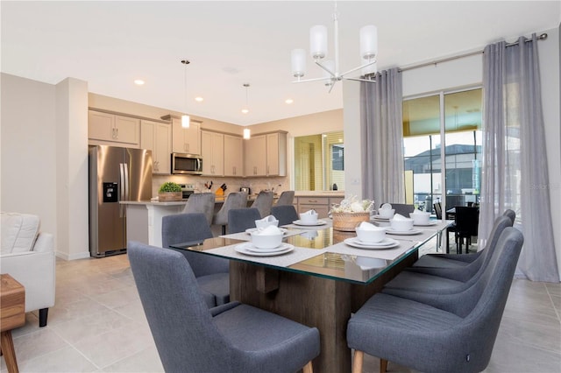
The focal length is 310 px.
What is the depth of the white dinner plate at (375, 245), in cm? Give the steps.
Endpoints: (344, 243), (399, 244)
Real size: about 25.5 cm
Apparent size = sqrt((399 - 344)^2 + (244 - 243)^2) = 55 px
Depth = focal length * real size / apparent size = 310 * 25.5 / 55 = 143.7 cm
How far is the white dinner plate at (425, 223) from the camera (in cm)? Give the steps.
Endpoints: (413, 223), (437, 223)
Real size: about 17.3 cm
Apparent size = 437 - 413 = 24 px
Depth = focal length * real size / apparent size = 310 * 17.3 / 24 = 223.5 cm
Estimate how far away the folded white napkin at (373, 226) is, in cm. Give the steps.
Endpoints: (357, 226), (385, 229)
Real size: about 13.0 cm
Apparent size = sqrt((385 - 357)^2 + (229 - 226)^2) = 28 px
Depth = focal length * real size / apparent size = 310 * 13.0 / 28 = 143.9 cm
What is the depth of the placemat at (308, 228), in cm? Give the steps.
Endpoints: (283, 228), (329, 221)
Real size: about 33.6 cm
Apparent size = sqrt((329 - 283)^2 + (228 - 221)^2) = 47 px
Depth = focal length * real size / apparent size = 310 * 33.6 / 47 = 221.6 cm
